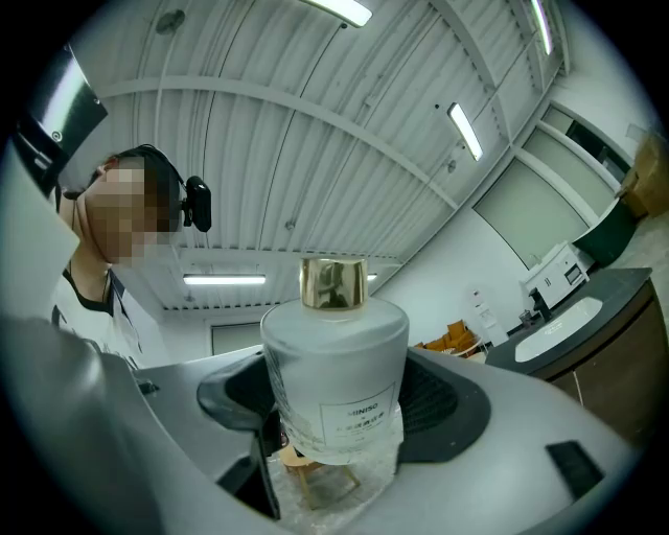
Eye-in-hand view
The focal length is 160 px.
Question: Estimate the distance from the camera to the spot at x=476, y=273.
Answer: It's 2.68 m away.

Question: Find the depth of the spot at x=451, y=176.
Answer: 2.30 m or so.

Question: The spot at x=226, y=329 is how far from the camera?
Answer: Roughly 3.17 m from the viewpoint.

Question: Estimate the real-world distance between the spot at x=383, y=149 and the spot at x=299, y=241.
Answer: It comes to 1.73 m.

